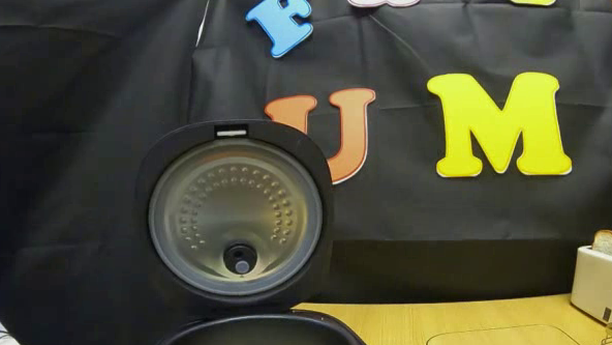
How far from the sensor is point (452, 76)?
0.678 m

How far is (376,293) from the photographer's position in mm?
718

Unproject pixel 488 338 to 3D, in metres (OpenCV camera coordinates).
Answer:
(0.315, 0.308, 0.429)

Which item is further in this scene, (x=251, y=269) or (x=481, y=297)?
(x=481, y=297)

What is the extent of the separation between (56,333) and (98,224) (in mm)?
368

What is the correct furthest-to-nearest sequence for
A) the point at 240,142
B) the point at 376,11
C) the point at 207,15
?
the point at 207,15, the point at 376,11, the point at 240,142

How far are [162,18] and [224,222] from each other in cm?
97.9

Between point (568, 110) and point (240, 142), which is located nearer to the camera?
point (240, 142)

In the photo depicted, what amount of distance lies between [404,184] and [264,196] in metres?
0.461

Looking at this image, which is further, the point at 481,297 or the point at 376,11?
the point at 376,11

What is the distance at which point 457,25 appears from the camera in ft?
2.242

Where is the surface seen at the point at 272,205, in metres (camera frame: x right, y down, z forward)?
(-0.035, 0.038, 0.337)

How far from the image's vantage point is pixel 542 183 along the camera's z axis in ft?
1.891

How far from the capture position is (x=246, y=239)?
336mm

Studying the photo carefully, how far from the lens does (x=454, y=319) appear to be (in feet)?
1.761

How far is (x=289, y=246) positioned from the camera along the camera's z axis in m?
0.346

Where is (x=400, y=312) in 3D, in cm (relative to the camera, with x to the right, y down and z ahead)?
(20.3, 33.4, 62.0)

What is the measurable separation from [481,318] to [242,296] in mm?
489

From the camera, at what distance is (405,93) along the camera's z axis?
0.734 metres

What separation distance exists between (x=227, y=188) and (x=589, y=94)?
0.782 metres

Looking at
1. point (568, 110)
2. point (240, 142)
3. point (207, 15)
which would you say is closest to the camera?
point (240, 142)

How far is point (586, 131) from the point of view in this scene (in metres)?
0.529

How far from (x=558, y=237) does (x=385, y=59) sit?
0.630 meters
